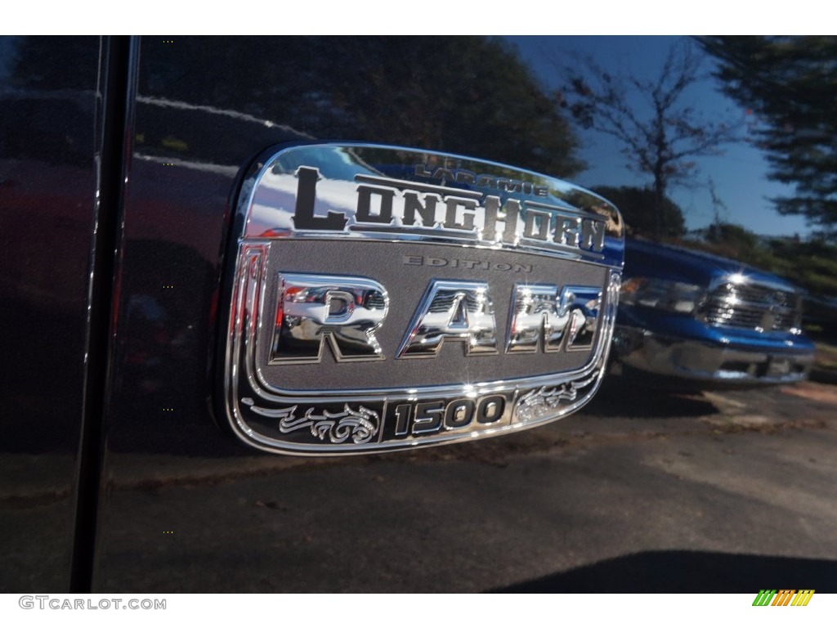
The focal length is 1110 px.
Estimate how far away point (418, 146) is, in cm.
56.1
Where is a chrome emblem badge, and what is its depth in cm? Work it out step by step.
Pixel: (409, 298)
Edge pixels: (229, 315), (617, 281)
Apparent size = √((617 − 229)² + (315 − 281)²) = 389 px
True size ≈ 20.0 cm
Distance = focal length × true size / apparent size = 1110 × 20.0 / 389 = 57.1 cm
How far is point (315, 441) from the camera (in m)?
0.573
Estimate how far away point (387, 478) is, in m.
0.591
